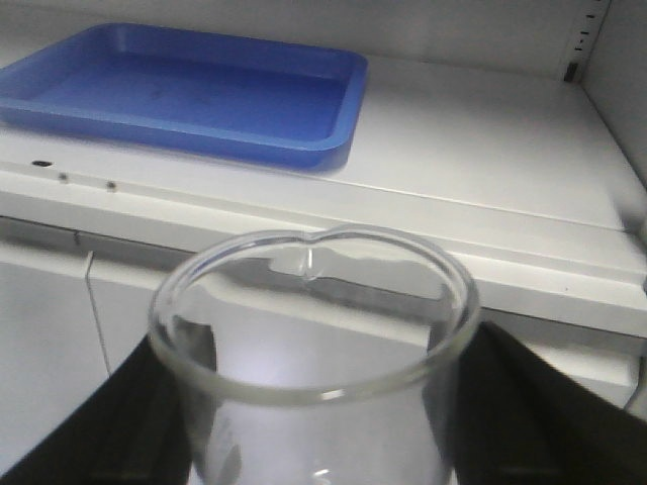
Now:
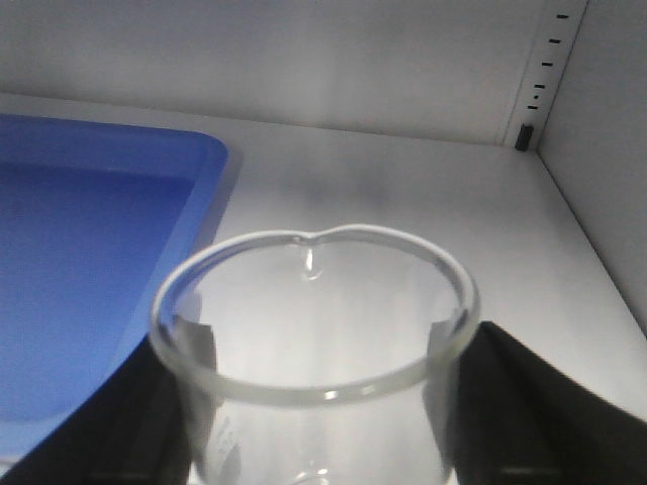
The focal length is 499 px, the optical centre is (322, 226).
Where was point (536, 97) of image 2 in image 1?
[581, 41]
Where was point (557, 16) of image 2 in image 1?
out of view
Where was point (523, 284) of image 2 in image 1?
[557, 143]
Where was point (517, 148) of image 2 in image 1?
[565, 80]
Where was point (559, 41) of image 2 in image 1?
[599, 0]
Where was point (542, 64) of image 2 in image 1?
[586, 16]
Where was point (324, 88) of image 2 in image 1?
[423, 32]
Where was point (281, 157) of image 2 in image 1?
[393, 75]
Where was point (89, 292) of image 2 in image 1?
[295, 123]
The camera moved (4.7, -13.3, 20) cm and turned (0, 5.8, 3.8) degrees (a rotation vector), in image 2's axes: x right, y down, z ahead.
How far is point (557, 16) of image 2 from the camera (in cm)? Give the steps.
Same point in image 1: out of view, so can't triangulate
Depth by eye ≈ 42.9 cm
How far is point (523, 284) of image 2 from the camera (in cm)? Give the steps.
Same point in image 1: (557, 143)
Lens distortion: small
Without the rotation = (557, 143) rotated by (0, -5.8, -3.8) degrees = (492, 133)
Shift in y = 133 - 284 = -151 px
Pixels from centre = 133 - 226 = -93 px
Depth = (focal length * move down - pixels from centre * move ahead) / shift = (499 * (-13.3) - (-93) * 20) / (-151) = (-6636.7 - (-1860)) / (-151) = -4776.7 / (-151) = 31.6 cm
